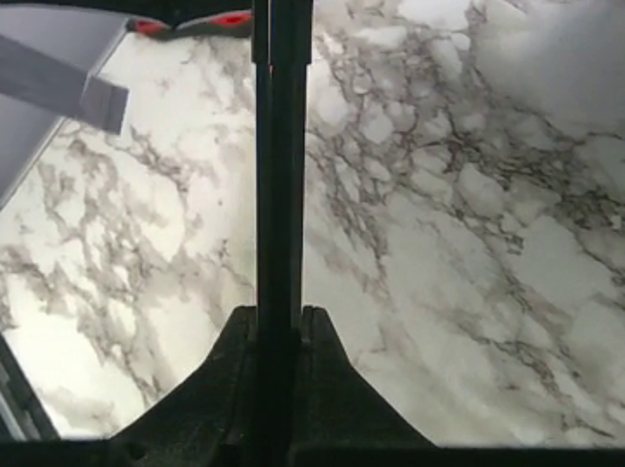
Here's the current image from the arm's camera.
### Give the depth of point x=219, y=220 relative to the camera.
53.5 cm.

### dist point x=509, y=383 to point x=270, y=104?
33.1 cm.

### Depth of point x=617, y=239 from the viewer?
38.6 cm.

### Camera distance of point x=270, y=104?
10.8 cm.

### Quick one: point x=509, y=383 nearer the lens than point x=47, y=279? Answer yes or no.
Yes.

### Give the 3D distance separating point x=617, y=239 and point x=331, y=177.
19.7 cm.

